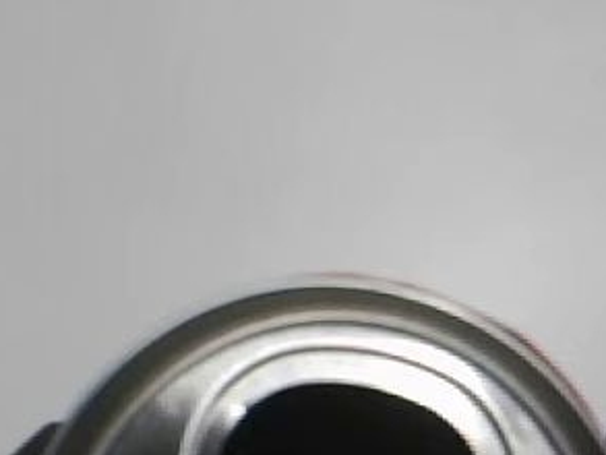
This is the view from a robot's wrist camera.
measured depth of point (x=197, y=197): 33.3 cm.
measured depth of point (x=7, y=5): 36.6 cm.
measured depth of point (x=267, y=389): 8.3 cm.
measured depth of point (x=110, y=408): 8.6 cm.
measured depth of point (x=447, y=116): 32.1 cm.
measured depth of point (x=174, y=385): 8.5 cm.
